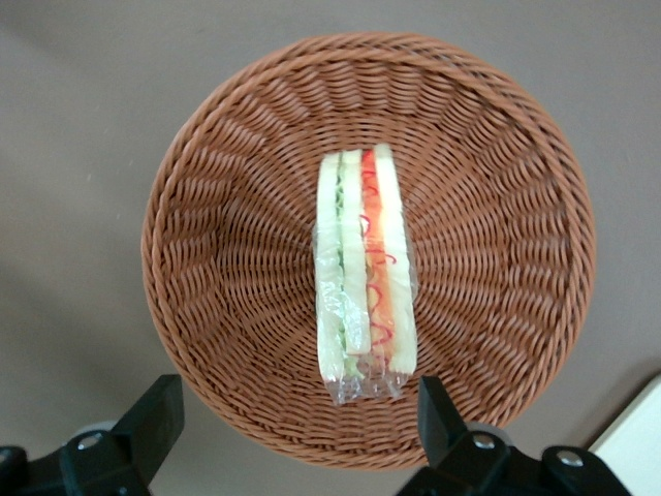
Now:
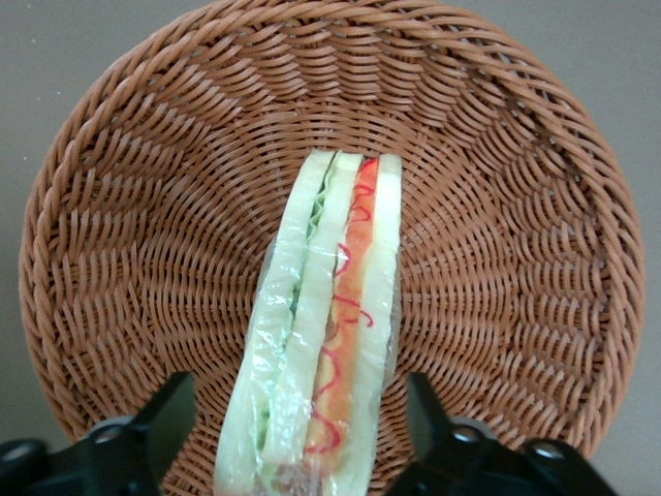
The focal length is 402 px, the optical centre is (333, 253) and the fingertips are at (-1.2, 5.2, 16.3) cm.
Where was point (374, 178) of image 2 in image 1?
[373, 163]
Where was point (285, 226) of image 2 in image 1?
[321, 213]
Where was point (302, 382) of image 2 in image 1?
[359, 303]
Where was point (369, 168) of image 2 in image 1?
[368, 158]
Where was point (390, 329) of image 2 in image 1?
[409, 262]
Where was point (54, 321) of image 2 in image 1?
[176, 322]
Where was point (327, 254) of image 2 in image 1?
[354, 224]
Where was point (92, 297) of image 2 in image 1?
[194, 301]
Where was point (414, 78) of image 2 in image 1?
[384, 85]
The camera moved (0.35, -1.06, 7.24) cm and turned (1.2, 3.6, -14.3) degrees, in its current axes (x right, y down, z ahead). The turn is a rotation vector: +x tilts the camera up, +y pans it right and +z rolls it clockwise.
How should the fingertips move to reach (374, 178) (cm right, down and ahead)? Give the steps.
Match in image 1: (373, 163)
Lens distortion: small
Without the rotation = (373, 163) rotated by (-1.2, -3.6, 14.3) degrees = (367, 182)
Shift in x = 367 − 374 = -7 px, too small to triangulate
Estimated depth ≈ 18.1 cm
Right of the camera = (x − centre x) × depth / focal length = (374 − 333) × 18.1 / 402 = 1.8 cm
Down from the camera = (y − centre y) × depth / focal length = (178 − 253) × 18.1 / 402 = -3.4 cm
From the fingertips = (right, down, depth) − fingertips = (1.8, -3.4, 18.1) − (-1.2, 5.2, 16.3) = (3.0, -8.6, 1.8) cm
Between the fingers? no
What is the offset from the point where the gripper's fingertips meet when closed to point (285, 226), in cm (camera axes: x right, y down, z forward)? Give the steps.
Match in image 1: (321, 213)
Lens distortion: small
Without the rotation = (321, 213) rotated by (-1.2, -3.6, 14.3) degrees = (305, 216)
Shift in x = 305 − 285 = 20 px
Pixels from centre = 305 − 333 = -28 px
Depth = (focal length × move right − pixels from centre × move ahead) / shift = (402 × 0.35 − (-28) × 7.24) / 20 = (140.7 − (-202.72)) / 20 = 343.42 / 20 = 17.2 cm
Right of the camera = (x − centre x) × depth / focal length = (285 − 333) × 17.2 / 402 = -2.1 cm
Down from the camera = (y − centre y) × depth / focal length = (226 − 253) × 17.2 / 402 = -1.2 cm
From the fingertips = (right, down, depth) − fingertips = (-2.1, -1.2, 17.2) − (-1.2, 5.2, 16.3) = (-0.9, -6.4, 0.9) cm
Between the fingers? no
